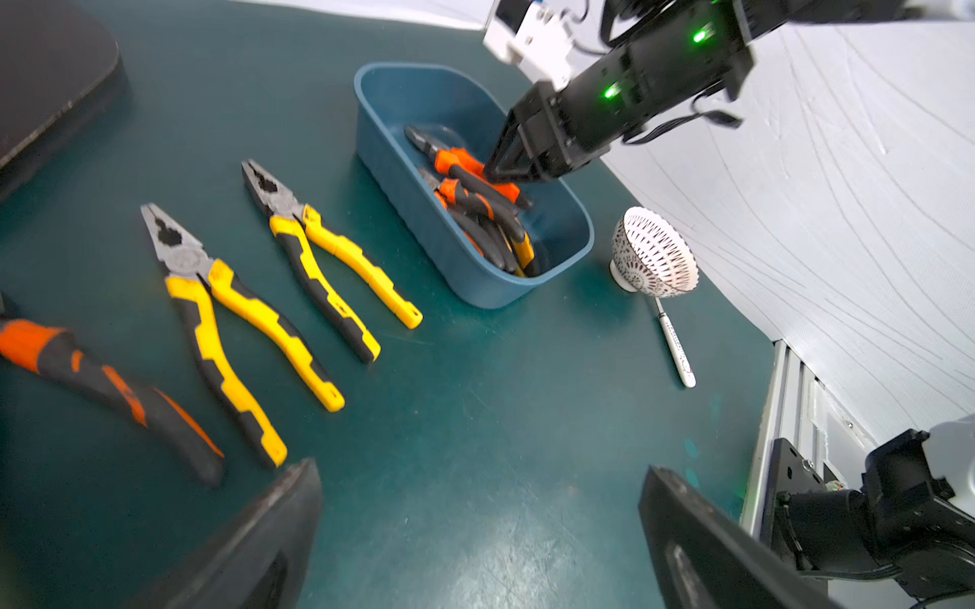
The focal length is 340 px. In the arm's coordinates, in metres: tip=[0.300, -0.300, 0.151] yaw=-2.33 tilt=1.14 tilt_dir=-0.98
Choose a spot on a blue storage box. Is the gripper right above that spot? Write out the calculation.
Blue storage box: pixel (431, 98)
Going straight down, the gripper lands at: (376, 521)
Gap right in the image ≈ -0.013 m, ignoring height (the point only appears right of the landing spot because of the viewpoint)
Gap up in the image ≈ 0.363 m
Image right, in the arm's axes = (cos(yaw), sin(yaw)) = (cos(-2.33), sin(-2.33)) = (-0.688, -0.725)
Image up, in the arm's axes = (-sin(yaw), cos(yaw)) = (0.725, -0.688)
Move = gap right * image right + gap up * image up = -0.013 * (-0.688, -0.725) + 0.363 * (0.725, -0.688) = (0.272, -0.240) m
Goal = tip + move = (0.300, -0.300) + (0.272, -0.240) = (0.572, -0.540) m
Length of the move = sqrt(0.272^2 + (-0.240)^2) = 0.363 m
Lined up (within 0.02 m)? 0.363 >= 0.02, so no
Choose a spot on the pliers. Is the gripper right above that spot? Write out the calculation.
Pliers: pixel (201, 275)
Going straight down, the gripper lands at: (376, 521)
Gap right in the image ≈ -0.129 m
Gap up in the image ≈ 0.116 m
Image right, in the arm's axes = (cos(yaw), sin(yaw)) = (cos(-2.33), sin(-2.33)) = (-0.688, -0.725)
Image up, in the arm's axes = (-sin(yaw), cos(yaw)) = (0.725, -0.688)
Move = gap right * image right + gap up * image up = -0.129 * (-0.688, -0.725) + 0.116 * (0.725, -0.688) = (0.173, 0.014) m
Goal = tip + move = (0.300, -0.300) + (0.173, 0.014) = (0.473, -0.286) m
Length of the move = sqrt(0.173^2 + 0.014^2) = 0.174 m
Lined up (within 0.02 m)? 0.174 >= 0.02, so no
